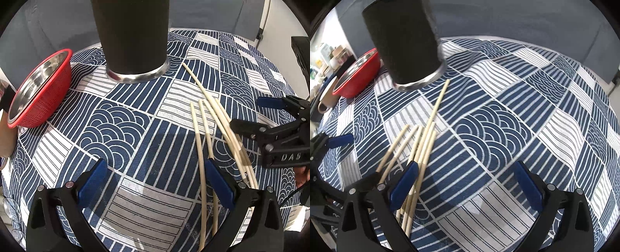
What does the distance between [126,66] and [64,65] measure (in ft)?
0.306

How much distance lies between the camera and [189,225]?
0.274ft

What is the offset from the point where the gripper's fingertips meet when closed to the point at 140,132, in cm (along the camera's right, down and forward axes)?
(-1.6, -2.8, 0.1)

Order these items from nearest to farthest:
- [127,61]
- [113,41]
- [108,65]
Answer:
[113,41] < [127,61] < [108,65]

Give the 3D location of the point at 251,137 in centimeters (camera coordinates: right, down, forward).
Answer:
(10.2, 1.1, 9.5)

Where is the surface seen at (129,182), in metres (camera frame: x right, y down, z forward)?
(-0.024, 0.055, 0.107)

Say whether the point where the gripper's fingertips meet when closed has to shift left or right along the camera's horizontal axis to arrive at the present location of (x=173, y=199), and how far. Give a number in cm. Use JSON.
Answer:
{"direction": "right", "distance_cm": 1.8}

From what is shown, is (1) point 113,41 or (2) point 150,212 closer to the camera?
(2) point 150,212

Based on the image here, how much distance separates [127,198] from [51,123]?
0.163m

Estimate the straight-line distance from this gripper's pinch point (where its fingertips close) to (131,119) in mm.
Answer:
51

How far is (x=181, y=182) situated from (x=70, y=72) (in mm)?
224

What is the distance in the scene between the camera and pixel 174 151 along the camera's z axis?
0.121 metres

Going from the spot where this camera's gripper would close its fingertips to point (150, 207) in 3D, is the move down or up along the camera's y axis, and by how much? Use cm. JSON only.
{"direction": "down", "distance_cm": 4.2}

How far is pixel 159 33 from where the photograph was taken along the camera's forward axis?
0.121 m

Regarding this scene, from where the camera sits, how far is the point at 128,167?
0.114 metres

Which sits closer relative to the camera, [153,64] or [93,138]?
[93,138]

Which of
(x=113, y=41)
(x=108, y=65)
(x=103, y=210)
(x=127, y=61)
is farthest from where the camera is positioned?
(x=108, y=65)

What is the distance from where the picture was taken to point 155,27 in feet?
0.360

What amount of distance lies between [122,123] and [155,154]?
53 mm

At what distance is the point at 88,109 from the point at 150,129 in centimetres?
9.4

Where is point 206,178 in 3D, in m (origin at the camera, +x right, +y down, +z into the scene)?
(0.054, 0.054, 0.106)

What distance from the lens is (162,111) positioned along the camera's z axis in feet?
0.471

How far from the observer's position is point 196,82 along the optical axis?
0.169m

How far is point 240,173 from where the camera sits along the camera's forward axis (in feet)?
0.341

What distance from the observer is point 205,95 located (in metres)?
0.158

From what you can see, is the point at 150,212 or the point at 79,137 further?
the point at 79,137

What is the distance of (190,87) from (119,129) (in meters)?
0.115
